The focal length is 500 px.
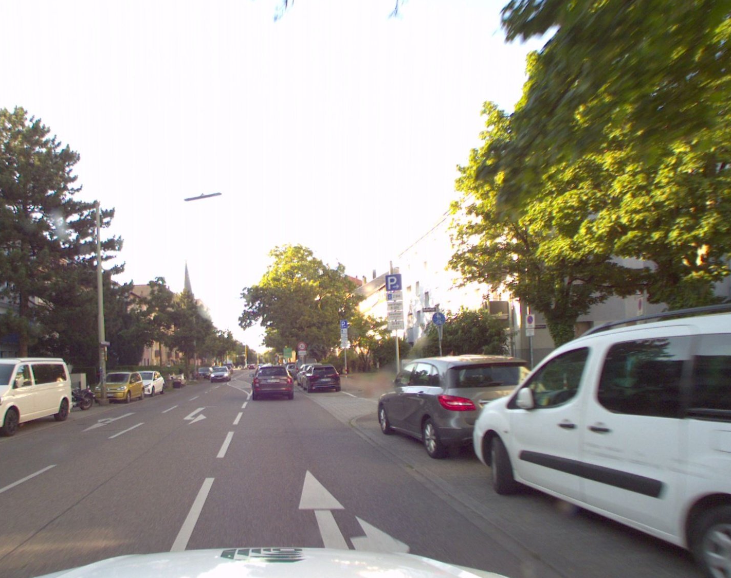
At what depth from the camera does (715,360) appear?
11.6 ft

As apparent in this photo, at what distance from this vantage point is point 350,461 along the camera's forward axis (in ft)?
25.1

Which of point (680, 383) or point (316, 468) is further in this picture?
point (316, 468)

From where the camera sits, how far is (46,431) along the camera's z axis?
1180 centimetres

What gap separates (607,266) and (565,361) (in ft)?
74.3

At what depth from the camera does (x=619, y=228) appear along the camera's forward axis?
18332mm

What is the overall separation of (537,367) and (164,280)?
32.1 m

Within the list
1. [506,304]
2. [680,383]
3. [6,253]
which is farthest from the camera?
[506,304]

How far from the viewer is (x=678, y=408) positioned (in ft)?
12.5

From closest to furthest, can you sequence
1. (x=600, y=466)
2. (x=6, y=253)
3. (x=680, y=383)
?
(x=680, y=383), (x=600, y=466), (x=6, y=253)

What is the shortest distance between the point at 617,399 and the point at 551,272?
21.3 m

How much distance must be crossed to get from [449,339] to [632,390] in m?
23.1

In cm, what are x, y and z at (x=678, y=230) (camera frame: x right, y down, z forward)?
(762, -130, 1510)

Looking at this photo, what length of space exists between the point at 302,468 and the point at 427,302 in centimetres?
4044

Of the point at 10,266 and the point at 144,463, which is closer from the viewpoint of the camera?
the point at 144,463

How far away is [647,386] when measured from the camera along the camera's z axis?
13.2 ft

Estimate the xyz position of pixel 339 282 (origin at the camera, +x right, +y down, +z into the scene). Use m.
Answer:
(-2.77, -0.54, 46.38)

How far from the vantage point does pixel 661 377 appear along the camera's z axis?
394cm

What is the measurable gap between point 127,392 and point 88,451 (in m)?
14.1

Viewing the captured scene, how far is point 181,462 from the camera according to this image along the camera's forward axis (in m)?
7.28

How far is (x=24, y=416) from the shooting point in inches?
447

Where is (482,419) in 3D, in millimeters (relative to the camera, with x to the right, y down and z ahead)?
(1310, 1542, 6184)

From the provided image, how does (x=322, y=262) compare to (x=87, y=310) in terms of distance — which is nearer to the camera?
(x=87, y=310)
